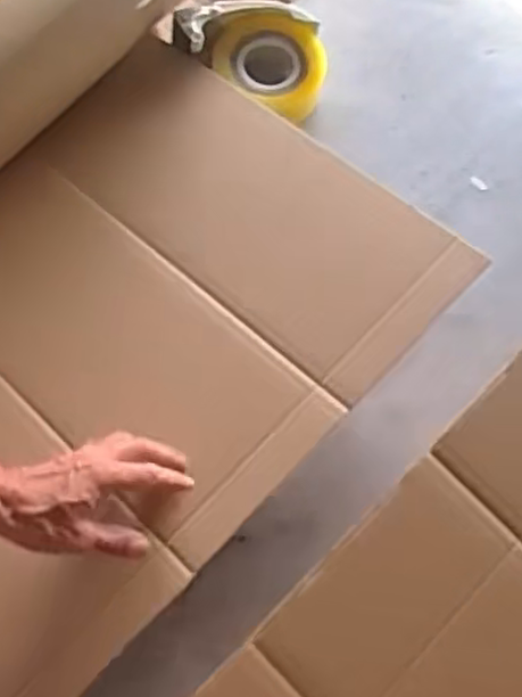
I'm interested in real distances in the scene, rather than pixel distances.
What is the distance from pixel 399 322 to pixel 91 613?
37.9cm

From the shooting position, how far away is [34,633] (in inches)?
25.37

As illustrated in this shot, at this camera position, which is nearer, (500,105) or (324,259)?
(324,259)

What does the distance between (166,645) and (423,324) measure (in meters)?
0.372

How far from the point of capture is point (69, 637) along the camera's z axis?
0.640 m

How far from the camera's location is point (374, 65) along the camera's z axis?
945 mm

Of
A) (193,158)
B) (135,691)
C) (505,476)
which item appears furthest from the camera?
(193,158)

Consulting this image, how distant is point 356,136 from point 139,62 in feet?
0.850

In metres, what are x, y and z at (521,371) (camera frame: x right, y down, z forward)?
(0.203, 0.018, 0.639)

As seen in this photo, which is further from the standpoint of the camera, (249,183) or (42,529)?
(249,183)

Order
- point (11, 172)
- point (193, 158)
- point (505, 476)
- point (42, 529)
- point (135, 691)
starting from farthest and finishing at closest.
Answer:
1. point (193, 158)
2. point (11, 172)
3. point (135, 691)
4. point (505, 476)
5. point (42, 529)

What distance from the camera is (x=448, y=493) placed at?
0.603 metres

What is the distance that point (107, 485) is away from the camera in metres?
0.578

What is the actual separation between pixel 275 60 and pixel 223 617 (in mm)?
599

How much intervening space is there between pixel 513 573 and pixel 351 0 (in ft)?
2.277

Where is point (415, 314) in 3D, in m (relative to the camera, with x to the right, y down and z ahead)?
(0.142, -0.032, 0.745)

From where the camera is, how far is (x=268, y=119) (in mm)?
839

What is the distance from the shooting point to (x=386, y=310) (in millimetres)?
757

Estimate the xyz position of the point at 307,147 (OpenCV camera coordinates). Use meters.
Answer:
(0.047, -0.210, 0.823)

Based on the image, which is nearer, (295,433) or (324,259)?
(295,433)

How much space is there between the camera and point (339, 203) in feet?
2.617

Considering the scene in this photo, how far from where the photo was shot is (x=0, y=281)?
2.555 feet

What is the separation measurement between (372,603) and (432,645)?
55mm
